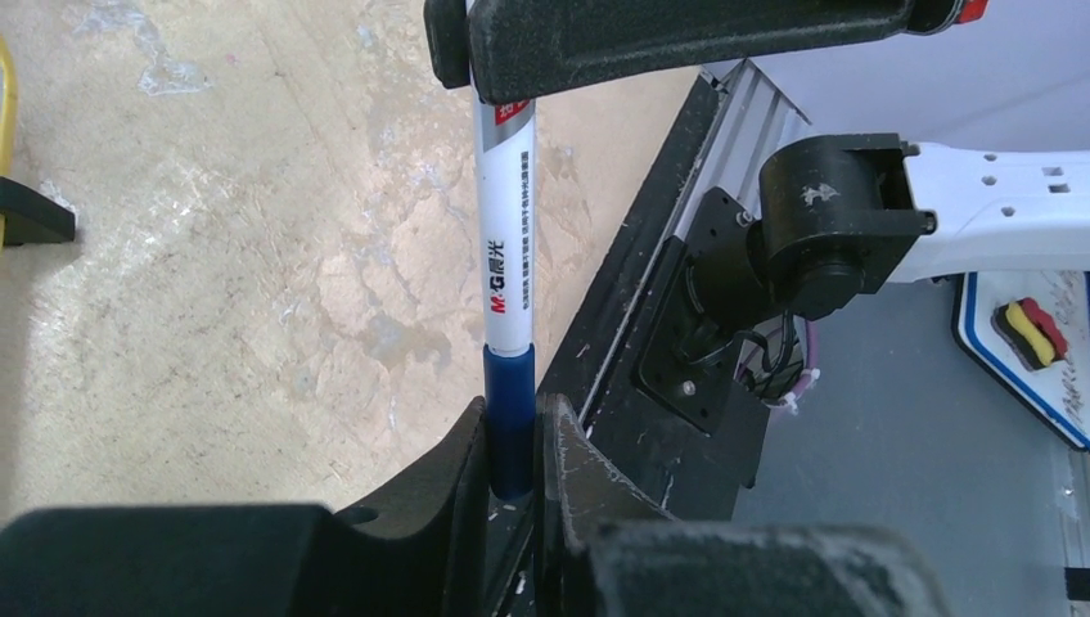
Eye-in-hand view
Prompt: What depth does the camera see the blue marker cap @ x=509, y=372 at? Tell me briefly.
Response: Along the camera's viewing axis, the blue marker cap @ x=509, y=372 is 4.5 inches out.

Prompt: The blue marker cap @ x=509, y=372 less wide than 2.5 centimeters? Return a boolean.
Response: true

